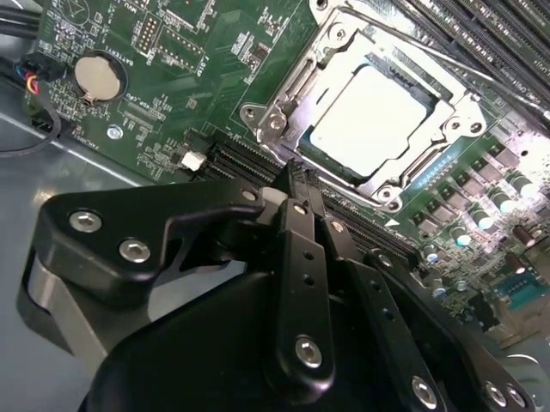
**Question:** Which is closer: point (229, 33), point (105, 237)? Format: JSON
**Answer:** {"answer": "point (105, 237)"}

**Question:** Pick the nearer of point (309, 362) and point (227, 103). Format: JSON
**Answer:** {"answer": "point (309, 362)"}

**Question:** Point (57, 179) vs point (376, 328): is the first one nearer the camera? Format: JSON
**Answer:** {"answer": false}

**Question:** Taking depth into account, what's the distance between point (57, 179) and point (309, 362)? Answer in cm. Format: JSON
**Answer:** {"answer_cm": 14.7}

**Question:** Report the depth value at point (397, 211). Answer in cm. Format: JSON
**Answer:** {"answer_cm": 19.3}

